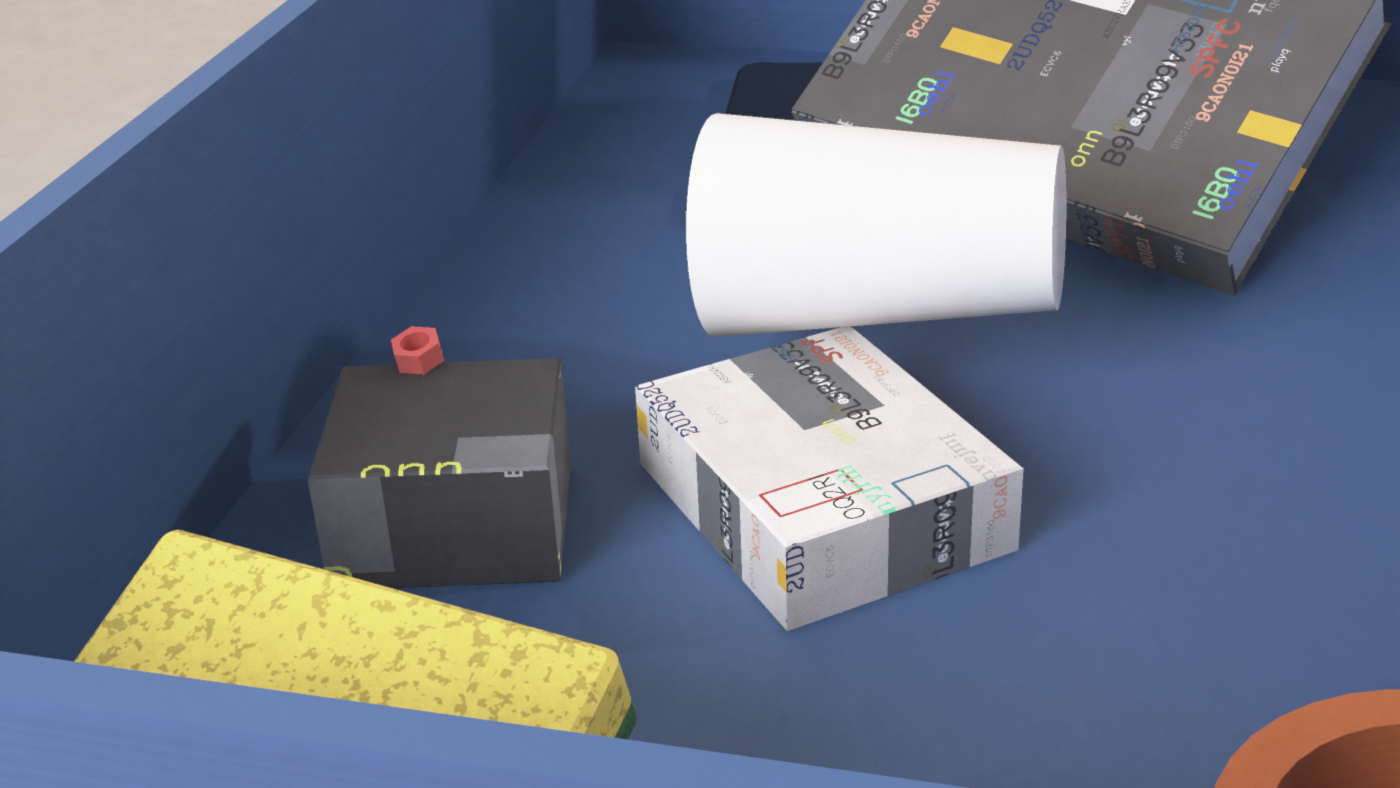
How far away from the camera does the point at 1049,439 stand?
537 millimetres

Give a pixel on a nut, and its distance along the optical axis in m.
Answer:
(417, 350), 0.507 m

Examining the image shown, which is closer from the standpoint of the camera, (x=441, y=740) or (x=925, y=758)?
(x=441, y=740)

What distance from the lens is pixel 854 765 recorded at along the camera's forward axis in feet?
1.383

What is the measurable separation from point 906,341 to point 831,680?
0.171 meters

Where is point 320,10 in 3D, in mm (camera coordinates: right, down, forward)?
(-115, -116, 549)

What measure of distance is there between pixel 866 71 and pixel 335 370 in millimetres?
232

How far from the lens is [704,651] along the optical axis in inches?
18.08

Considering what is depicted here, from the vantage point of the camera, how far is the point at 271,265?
533 mm

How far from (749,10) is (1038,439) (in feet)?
1.132

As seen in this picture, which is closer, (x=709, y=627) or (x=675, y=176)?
(x=709, y=627)

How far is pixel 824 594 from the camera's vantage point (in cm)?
46.4

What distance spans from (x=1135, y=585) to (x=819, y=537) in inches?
3.48

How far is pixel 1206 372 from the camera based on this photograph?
0.566 m

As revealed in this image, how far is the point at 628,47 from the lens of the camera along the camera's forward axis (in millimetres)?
833

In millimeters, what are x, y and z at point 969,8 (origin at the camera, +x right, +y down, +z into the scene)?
(100, -144, 674)

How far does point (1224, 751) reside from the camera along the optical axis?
421 mm

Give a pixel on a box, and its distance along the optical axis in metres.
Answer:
[444,474], 0.468 metres

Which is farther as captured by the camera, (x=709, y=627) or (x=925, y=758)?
(x=709, y=627)
